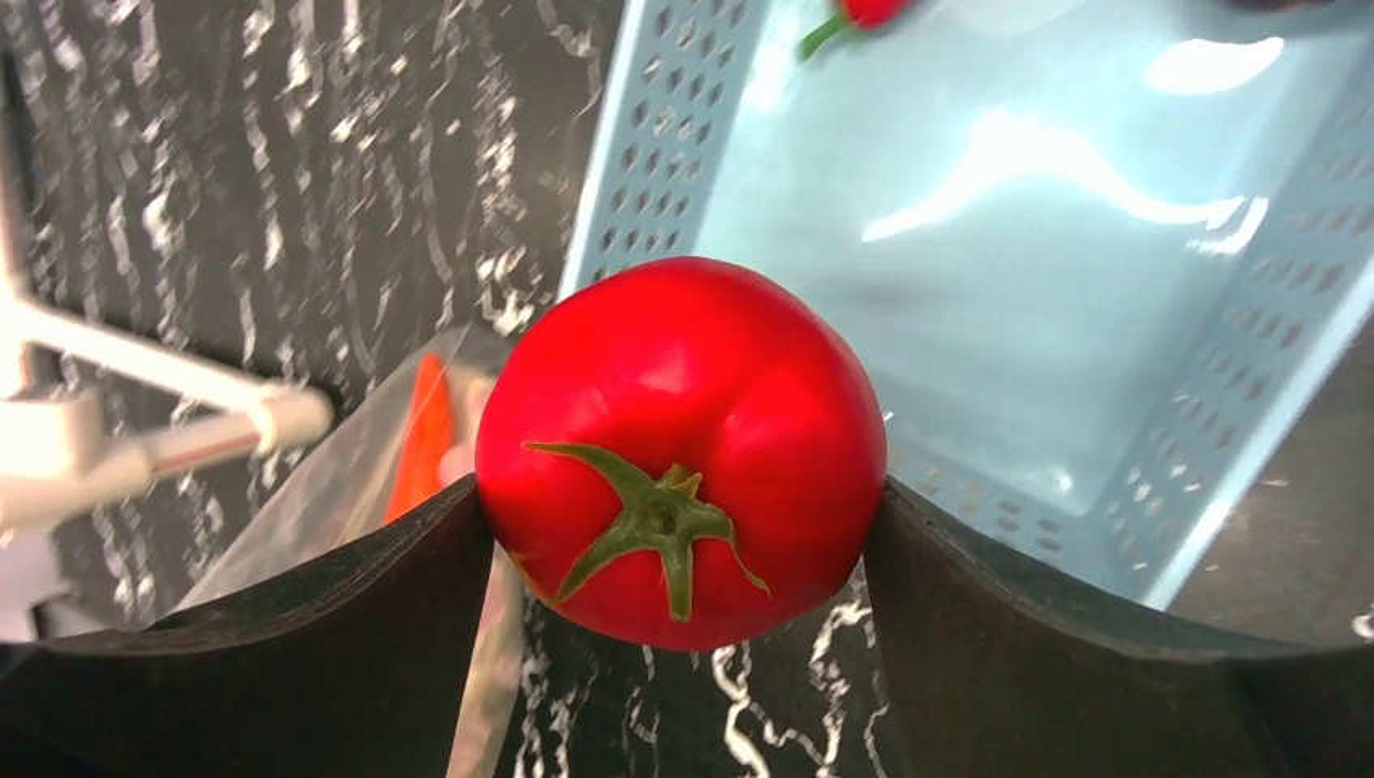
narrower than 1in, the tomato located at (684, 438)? no
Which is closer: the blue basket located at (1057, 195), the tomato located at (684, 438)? the tomato
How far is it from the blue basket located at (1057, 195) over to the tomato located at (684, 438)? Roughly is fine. 20cm
